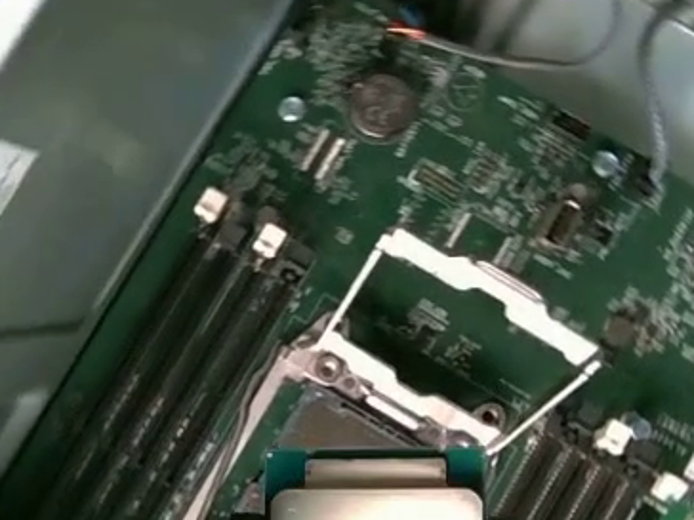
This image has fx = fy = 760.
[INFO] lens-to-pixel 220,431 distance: 23.4 centimetres
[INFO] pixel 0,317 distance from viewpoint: 16.5 centimetres
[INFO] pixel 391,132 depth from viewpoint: 23.5 centimetres
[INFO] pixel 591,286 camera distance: 23.9 centimetres
